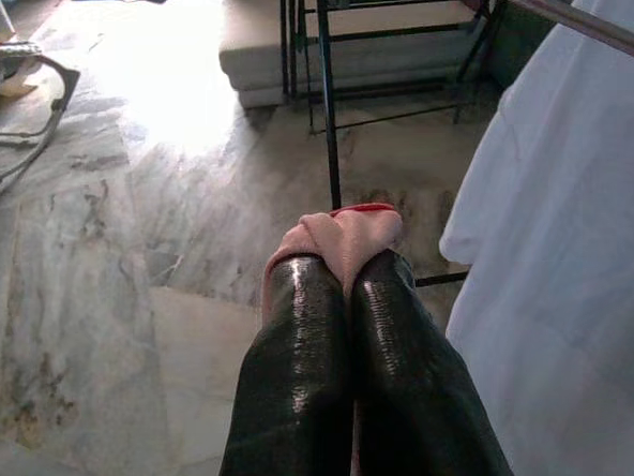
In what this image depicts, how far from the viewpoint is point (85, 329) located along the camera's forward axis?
81.6 cm

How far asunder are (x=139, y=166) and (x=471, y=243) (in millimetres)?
914

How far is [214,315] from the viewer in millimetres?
832

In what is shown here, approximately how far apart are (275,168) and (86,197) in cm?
46.9

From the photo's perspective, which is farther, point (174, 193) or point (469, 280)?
point (174, 193)

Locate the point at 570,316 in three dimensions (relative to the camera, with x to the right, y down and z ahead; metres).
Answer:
(0.263, 0.082, 0.451)

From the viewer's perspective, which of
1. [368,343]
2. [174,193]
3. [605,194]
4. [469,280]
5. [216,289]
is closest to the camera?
[368,343]

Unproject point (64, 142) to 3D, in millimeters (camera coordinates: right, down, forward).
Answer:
(-708, -269, 1213)

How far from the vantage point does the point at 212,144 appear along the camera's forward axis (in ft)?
3.92

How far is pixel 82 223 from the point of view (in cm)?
99.6

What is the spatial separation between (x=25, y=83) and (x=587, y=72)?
5.455 feet

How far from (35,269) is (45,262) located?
0.93 inches

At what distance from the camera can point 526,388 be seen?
0.54 metres

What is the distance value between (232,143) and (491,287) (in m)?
0.86

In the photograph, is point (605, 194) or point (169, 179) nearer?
point (605, 194)

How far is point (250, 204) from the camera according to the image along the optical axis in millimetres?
1028

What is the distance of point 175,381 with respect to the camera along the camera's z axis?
74.9 cm

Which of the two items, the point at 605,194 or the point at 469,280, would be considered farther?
the point at 469,280

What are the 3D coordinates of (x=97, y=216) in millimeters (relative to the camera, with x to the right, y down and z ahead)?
(-512, -51, 1012)

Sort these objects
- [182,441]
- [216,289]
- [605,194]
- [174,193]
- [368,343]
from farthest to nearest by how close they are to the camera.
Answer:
[174,193] > [216,289] > [182,441] > [605,194] > [368,343]

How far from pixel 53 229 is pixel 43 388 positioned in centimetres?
39.1

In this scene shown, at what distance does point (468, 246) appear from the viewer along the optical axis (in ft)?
1.71

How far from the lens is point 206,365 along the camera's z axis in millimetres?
768
